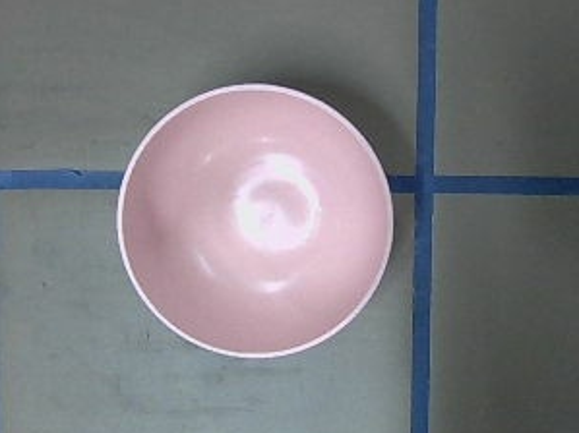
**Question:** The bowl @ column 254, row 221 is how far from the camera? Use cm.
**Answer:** About 49 cm.

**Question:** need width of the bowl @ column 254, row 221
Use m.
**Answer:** About 0.14 m.

